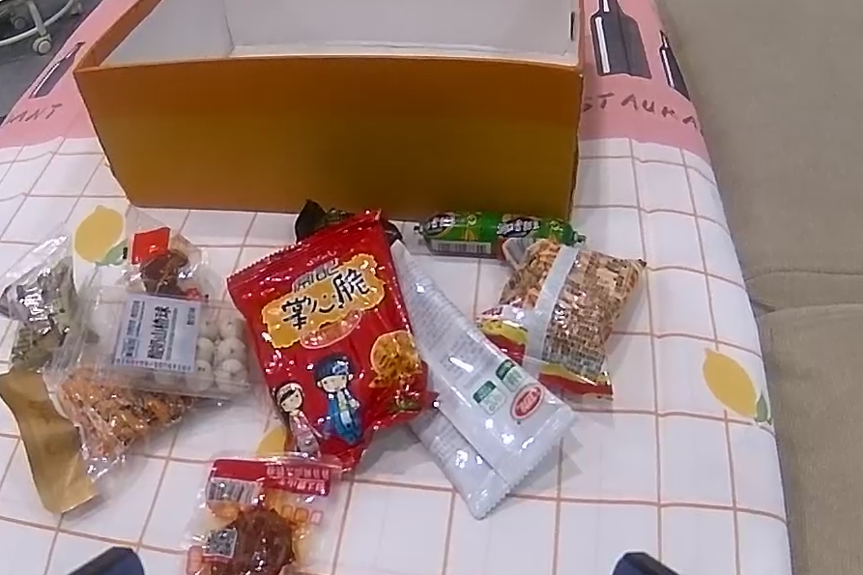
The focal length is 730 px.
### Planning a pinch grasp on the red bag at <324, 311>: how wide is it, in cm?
The red bag at <324, 311>: about 7.4 cm.

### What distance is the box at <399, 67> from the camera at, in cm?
It's roughly 33.9 cm from the lens.

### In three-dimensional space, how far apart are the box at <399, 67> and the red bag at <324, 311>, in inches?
About 5.1 in.

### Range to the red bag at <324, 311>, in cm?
34.8 cm.

